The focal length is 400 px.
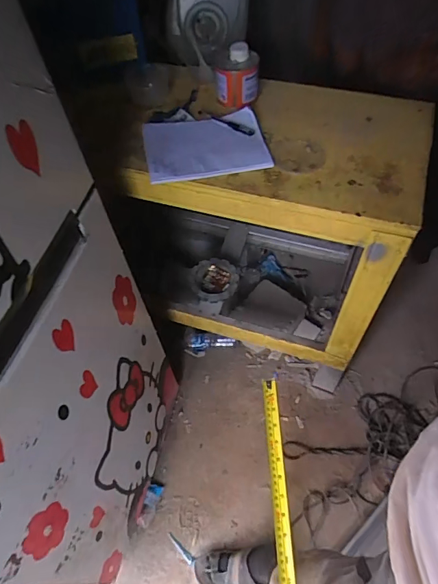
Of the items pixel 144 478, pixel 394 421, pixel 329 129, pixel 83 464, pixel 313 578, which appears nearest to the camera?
pixel 313 578

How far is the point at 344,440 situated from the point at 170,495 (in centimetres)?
55.2

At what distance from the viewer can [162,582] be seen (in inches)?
43.79

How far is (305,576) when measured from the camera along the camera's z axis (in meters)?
0.65

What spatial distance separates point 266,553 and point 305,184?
940mm

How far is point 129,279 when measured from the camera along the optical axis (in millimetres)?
826

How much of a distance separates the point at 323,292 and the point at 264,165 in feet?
2.89

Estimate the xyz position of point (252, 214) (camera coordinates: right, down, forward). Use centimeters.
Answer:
(6.7, -15.6, 80.3)

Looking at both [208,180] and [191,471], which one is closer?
[208,180]

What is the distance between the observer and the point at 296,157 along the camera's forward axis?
2.616 ft

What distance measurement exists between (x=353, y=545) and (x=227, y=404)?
1.705ft

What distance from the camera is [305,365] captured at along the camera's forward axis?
1397mm

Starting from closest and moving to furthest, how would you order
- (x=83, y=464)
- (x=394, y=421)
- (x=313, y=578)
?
1. (x=313, y=578)
2. (x=83, y=464)
3. (x=394, y=421)

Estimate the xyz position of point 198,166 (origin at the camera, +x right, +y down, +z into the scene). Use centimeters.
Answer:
(-4.0, -24.1, 77.0)

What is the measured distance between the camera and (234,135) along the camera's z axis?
831 mm

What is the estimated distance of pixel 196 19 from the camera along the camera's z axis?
1338mm

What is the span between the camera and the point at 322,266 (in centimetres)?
157.5

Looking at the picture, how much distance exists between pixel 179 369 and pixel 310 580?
80.9 cm

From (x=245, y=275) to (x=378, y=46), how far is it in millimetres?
808

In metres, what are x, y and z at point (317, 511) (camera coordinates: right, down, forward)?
(0.281, 0.622, 1.175)

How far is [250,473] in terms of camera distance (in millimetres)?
1254

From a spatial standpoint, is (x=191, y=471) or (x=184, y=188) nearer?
(x=184, y=188)
